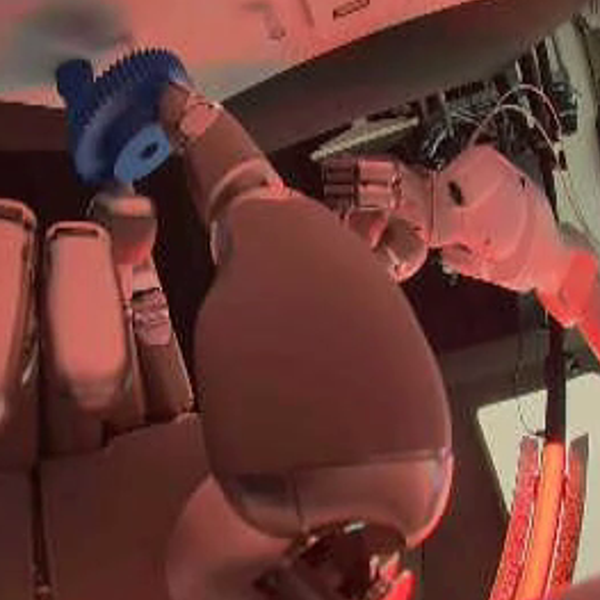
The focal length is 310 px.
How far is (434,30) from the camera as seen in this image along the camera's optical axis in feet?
0.780

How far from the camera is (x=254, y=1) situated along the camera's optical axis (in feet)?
0.422

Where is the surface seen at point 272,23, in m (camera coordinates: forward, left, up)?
(0.138, 0.007, 0.117)

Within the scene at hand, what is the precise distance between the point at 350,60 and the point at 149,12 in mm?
210

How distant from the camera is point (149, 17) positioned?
0.106 metres

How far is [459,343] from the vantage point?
2.819m

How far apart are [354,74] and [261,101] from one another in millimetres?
106

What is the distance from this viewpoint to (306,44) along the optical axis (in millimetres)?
200

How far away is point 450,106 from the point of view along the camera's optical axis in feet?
4.129

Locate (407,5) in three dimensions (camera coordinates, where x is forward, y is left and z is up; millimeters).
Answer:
(175, -88, 155)

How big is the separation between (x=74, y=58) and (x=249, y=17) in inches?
3.91

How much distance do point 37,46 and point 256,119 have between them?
0.290 metres

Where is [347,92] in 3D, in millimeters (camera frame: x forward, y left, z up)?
(359, -71, 204)

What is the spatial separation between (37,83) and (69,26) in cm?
4.4

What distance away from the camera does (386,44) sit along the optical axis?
24.4cm

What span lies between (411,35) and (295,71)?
0.372ft

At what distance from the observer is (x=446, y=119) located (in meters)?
1.275

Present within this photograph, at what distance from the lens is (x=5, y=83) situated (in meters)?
0.085
